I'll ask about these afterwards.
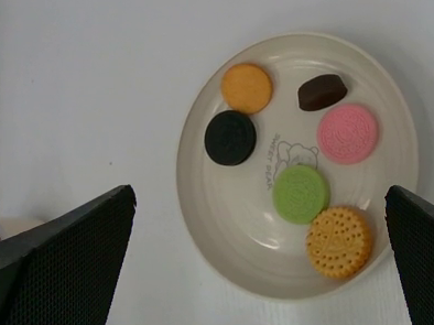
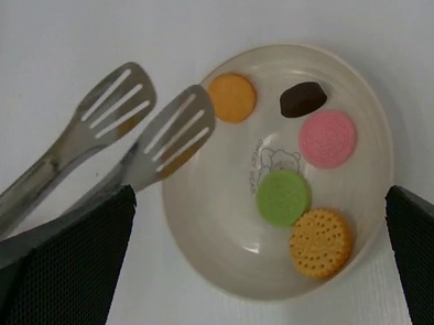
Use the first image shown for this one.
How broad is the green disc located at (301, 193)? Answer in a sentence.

For the green disc located at (301, 193), the width is 4.4 centimetres.

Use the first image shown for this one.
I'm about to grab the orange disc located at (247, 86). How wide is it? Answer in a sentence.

A gripper closing on the orange disc located at (247, 86) needs an opening of about 4.3 centimetres.

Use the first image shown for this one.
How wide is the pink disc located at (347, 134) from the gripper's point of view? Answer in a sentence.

From the image, the width of the pink disc located at (347, 134) is estimated at 4.5 centimetres.

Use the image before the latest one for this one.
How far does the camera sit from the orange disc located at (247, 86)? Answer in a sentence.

Looking through the camera, the orange disc located at (247, 86) is about 35.2 centimetres away.

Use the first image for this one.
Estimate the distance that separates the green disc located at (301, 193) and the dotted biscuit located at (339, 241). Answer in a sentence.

The distance from the green disc located at (301, 193) to the dotted biscuit located at (339, 241) is 4.7 centimetres.

